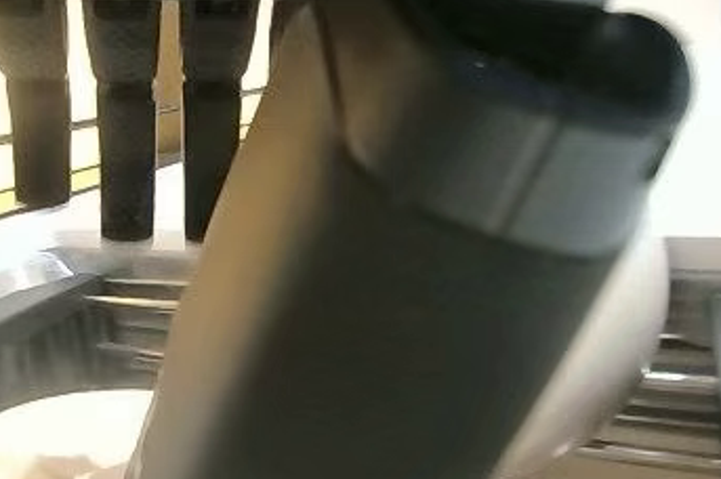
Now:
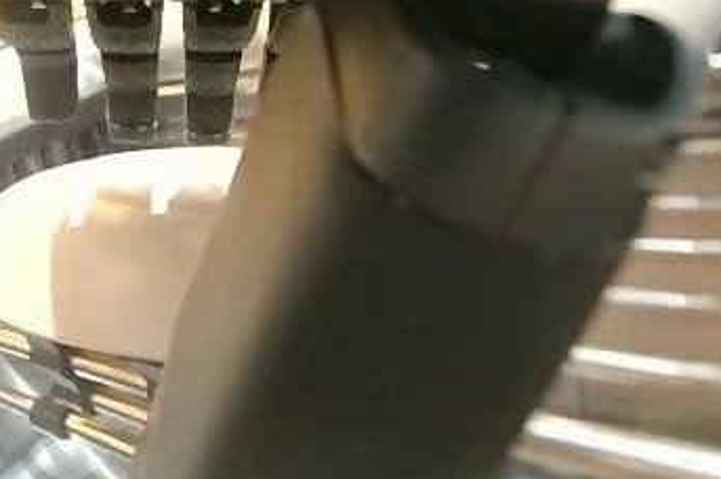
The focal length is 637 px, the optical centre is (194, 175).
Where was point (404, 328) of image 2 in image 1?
on the gripper
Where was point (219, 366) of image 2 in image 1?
on the gripper
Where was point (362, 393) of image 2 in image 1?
on the gripper
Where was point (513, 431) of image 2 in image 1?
on the gripper
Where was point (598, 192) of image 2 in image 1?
on the gripper
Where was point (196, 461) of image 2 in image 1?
on the gripper
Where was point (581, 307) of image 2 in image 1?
on the gripper
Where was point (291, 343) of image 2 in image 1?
on the gripper
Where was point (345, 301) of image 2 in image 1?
on the gripper
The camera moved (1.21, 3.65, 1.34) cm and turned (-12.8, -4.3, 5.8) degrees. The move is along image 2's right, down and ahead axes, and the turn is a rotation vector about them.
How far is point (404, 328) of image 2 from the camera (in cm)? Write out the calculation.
Same point in image 1: it moves with the camera, so can't triangulate
Depth by eye ≈ 6.2 cm
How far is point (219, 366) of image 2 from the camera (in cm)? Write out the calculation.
Same point in image 1: it moves with the camera, so can't triangulate
Depth by eye ≈ 7.1 cm
